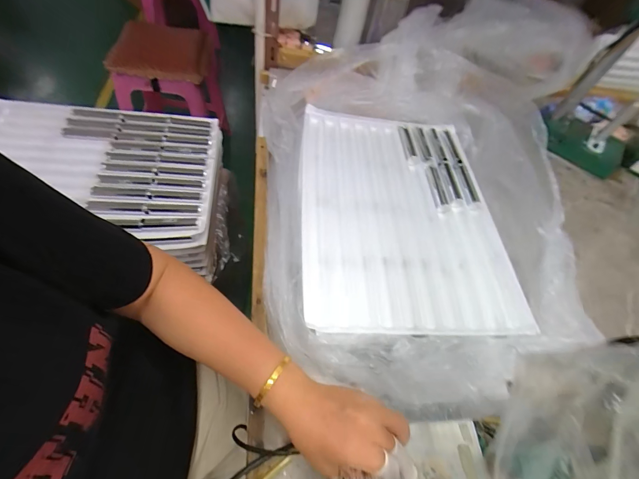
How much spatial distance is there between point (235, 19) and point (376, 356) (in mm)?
713

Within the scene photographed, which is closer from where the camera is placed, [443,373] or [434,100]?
[443,373]

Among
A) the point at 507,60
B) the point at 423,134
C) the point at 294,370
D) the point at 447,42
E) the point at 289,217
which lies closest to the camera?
the point at 294,370

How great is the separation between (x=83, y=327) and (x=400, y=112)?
600mm

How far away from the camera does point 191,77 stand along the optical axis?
101.9 cm

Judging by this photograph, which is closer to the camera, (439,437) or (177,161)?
(439,437)

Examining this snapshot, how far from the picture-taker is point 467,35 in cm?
67.1

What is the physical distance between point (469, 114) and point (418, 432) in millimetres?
569

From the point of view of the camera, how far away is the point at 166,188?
57.2 centimetres

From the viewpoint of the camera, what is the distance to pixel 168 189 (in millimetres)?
571

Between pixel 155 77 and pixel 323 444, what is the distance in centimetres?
114.1

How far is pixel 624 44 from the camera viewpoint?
0.609 metres

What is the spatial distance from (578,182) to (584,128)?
0.546 ft

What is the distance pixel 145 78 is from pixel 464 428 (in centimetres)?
122.9

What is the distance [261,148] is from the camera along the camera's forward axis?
0.579 meters

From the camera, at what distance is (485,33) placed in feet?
2.197

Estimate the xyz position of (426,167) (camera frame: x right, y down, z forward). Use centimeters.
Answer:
(19.3, -13.1, 55.9)

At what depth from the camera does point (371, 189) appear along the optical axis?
0.509 meters

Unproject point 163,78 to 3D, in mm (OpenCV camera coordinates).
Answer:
(-507, -522, 1005)

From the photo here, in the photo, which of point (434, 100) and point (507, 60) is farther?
point (507, 60)

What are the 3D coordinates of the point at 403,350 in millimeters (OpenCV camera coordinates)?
(97, 127, 357)

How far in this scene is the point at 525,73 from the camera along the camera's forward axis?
0.790 metres

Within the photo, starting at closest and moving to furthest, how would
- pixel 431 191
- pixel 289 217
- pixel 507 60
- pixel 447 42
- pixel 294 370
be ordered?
pixel 294 370 < pixel 289 217 < pixel 431 191 < pixel 447 42 < pixel 507 60
